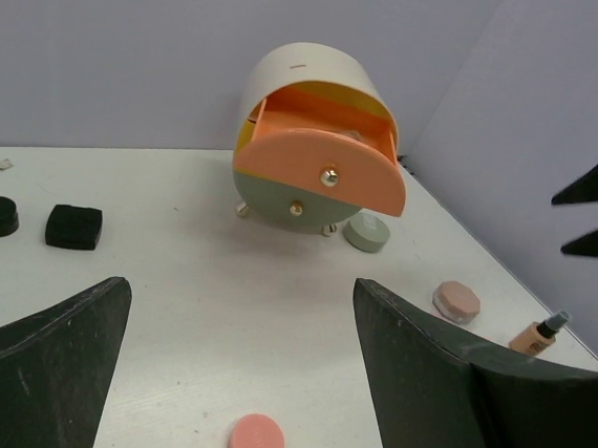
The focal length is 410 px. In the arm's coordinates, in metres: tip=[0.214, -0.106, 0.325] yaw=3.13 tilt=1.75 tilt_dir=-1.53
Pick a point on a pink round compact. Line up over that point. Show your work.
Pink round compact: pixel (256, 446)
Where the gripper would land: below the picture
Gap right in the picture ≈ 0.092 m
Gap up in the picture ≈ 0.076 m
Picture right, in the arm's axes = (cos(yaw), sin(yaw)) = (cos(3.13), sin(3.13)) = (-1.000, 0.012)
Picture up, in the arm's axes = (-sin(yaw), cos(yaw)) = (-0.012, -1.000)
Move = gap right · picture right + gap up · picture up = 0.092 · (-1.000, 0.012) + 0.076 · (-0.012, -1.000) = (-0.093, -0.075) m
Target = tip + move = (0.214, -0.106) + (-0.093, -0.075) = (0.121, -0.181) m
Distance to move = √((-0.093)² + (-0.075)²) = 0.119 m
Already lined up (within 0.02 m)? 0.119 ≥ 0.02, so no
